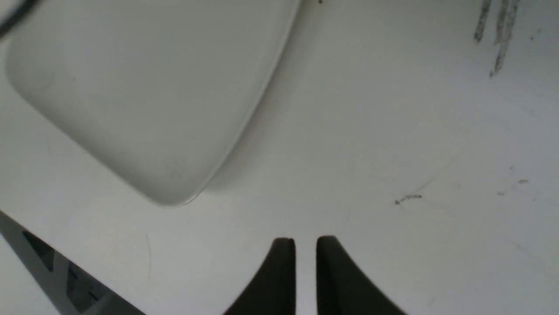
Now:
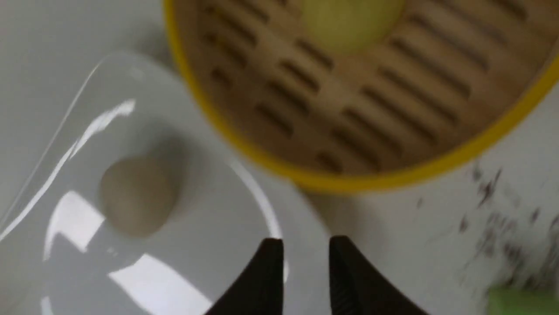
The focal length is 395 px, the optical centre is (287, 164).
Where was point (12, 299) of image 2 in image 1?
[42, 95]
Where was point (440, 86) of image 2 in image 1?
out of view
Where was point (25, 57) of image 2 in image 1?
out of view
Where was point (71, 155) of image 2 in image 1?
out of view
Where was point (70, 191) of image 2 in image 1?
out of view
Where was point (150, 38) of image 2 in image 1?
out of view
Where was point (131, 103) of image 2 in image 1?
out of view
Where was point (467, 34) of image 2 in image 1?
out of view
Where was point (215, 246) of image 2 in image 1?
out of view
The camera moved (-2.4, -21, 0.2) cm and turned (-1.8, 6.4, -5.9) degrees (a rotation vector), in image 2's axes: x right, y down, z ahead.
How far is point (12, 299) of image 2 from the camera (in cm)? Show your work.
In image 1: (42, 95)
Lens distortion: small
Without the rotation = (42, 95) rotated by (1.8, -6.4, 5.9) degrees = (-16, 47)
Disparity in y = 47 − 299 = -252 px
Pixels from centre = 47 − 164 = -117 px
Depth = (focal length × move down − pixels from centre × move ahead) / disparity = (395 × (-21) − (-117) × 0.2) / (-252) = (-8295 − (-23.4)) / (-252) = -8271.6 / (-252) = 32.8 cm
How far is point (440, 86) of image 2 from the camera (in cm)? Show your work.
In image 1: out of view, so can't triangulate
Depth by eye ≈ 22.2 cm
